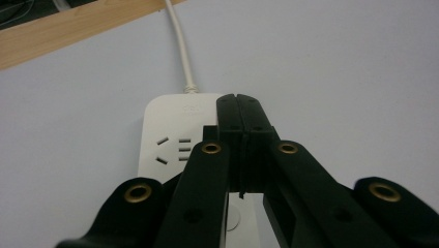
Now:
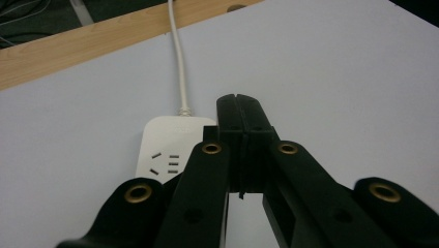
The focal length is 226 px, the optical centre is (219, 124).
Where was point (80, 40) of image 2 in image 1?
[62, 25]
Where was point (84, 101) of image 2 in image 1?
[70, 89]
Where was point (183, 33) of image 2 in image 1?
[180, 9]
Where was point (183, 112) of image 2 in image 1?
[189, 90]
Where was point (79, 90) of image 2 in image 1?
[64, 77]
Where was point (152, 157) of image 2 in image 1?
[158, 143]
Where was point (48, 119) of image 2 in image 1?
[28, 111]
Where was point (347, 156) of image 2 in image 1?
[382, 130]
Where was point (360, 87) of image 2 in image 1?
[384, 54]
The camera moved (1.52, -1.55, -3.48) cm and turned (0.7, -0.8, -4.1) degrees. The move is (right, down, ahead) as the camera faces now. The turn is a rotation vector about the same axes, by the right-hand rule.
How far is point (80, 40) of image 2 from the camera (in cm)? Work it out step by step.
Same point in image 1: (62, 25)
Lens distortion: small
Without the rotation = (62, 25) rotated by (-0.7, 0.8, 4.1) degrees = (75, 18)
Disparity in y = 18 − 40 = -22 px
Pixels from centre = 18 − 124 = -106 px
Depth = (focal length × move down − pixels from centre × move ahead) ÷ disparity = (226 × (-1.55) − (-106) × (-3.48)) ÷ (-22) = (-350.3 − 368.88) ÷ (-22) = -719.18 ÷ (-22) = 32.7 cm
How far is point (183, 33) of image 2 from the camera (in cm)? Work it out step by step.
Same point in image 1: (180, 9)
Lens distortion: small
Without the rotation = (180, 9) rotated by (-0.7, 0.8, 4.1) degrees = (192, 10)
Disparity in y = 10 − 33 = -23 px
Pixels from centre = 10 − 124 = -114 px
Depth = (focal length × move down − pixels from centre × move ahead) ÷ disparity = (226 × (-1.55) − (-114) × (-3.48)) ÷ (-23) = (-350.3 − 396.72) ÷ (-23) = -747.02 ÷ (-23) = 32.5 cm
